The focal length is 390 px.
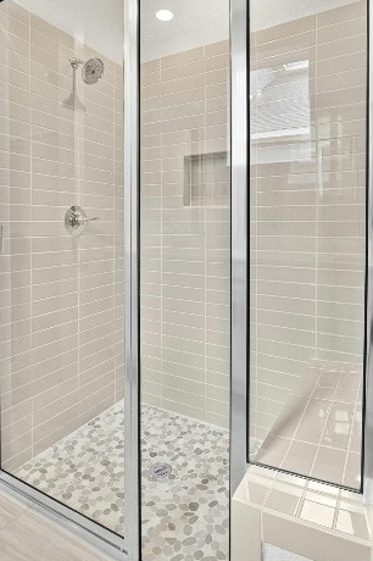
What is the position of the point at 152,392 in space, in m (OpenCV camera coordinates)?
(-0.12, 0.39, 1.47)

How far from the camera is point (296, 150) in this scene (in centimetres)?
122

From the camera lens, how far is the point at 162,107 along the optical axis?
4.55 ft

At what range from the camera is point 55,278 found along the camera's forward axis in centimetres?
177

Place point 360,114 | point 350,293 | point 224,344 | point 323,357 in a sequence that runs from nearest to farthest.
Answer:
point 360,114 < point 350,293 < point 323,357 < point 224,344

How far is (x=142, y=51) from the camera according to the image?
1212mm

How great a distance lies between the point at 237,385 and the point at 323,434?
257 millimetres

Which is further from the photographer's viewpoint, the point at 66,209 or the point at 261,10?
the point at 66,209

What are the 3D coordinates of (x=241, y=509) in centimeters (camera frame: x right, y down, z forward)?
(12, 50, 95)

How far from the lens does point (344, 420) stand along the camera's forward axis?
1068 mm

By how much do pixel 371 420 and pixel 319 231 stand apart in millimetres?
551

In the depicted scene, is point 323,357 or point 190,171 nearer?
point 323,357

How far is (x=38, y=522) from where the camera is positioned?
1535 mm

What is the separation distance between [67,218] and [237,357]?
1011mm

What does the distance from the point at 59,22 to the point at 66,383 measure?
1.60 meters

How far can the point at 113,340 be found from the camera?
1521mm

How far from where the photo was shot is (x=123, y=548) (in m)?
1.38

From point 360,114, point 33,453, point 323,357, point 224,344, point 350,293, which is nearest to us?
point 360,114

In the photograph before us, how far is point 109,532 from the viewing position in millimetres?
1441

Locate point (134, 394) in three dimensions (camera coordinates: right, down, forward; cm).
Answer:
(-17, 36, 135)

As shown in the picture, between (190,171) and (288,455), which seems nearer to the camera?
(288,455)

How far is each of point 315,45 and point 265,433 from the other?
122 cm

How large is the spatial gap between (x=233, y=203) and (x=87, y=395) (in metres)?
1.19
